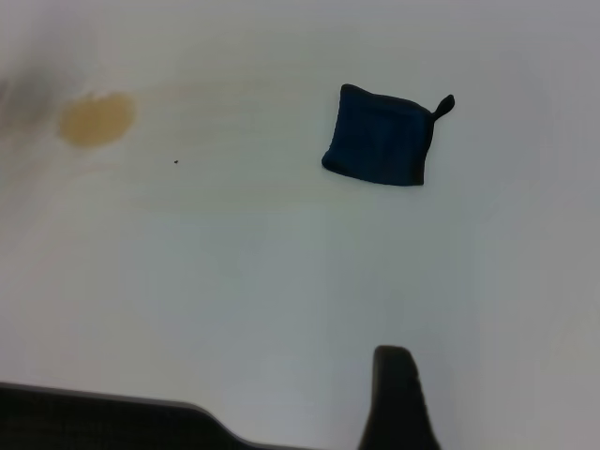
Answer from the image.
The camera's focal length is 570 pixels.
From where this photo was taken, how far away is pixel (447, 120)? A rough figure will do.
636 millimeters
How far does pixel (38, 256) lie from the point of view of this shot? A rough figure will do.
545 millimeters
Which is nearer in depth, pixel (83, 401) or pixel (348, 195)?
Pixel (83, 401)
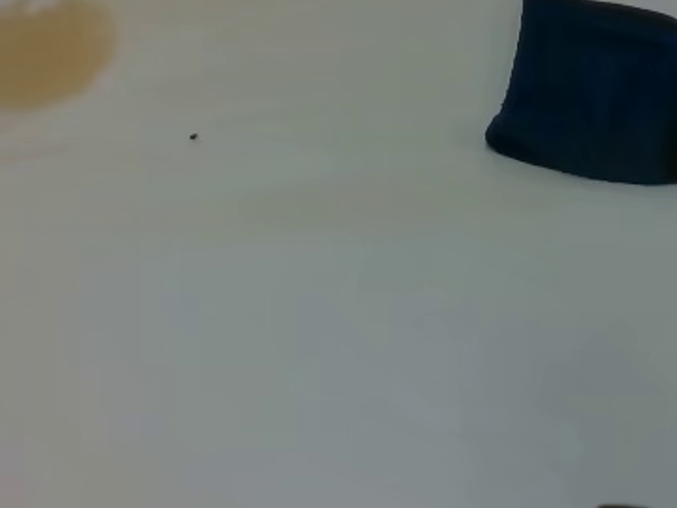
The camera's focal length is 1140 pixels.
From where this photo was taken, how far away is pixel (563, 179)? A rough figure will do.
583 millimeters
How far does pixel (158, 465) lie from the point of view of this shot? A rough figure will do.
514 millimeters
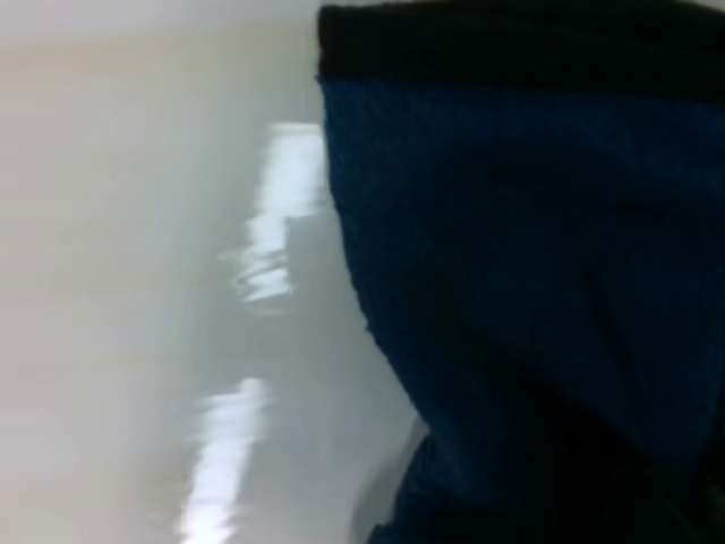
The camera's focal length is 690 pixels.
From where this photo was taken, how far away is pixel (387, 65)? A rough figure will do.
117 millimeters
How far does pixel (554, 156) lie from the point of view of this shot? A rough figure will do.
116 millimeters
